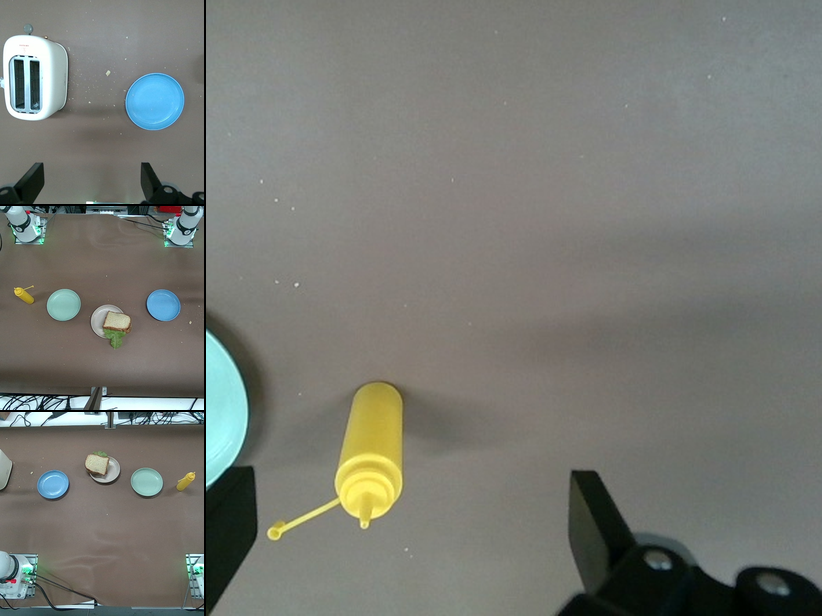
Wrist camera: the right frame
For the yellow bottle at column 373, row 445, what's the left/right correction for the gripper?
Left: 4.5 centimetres
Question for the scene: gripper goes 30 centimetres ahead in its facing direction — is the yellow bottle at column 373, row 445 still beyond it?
Nope
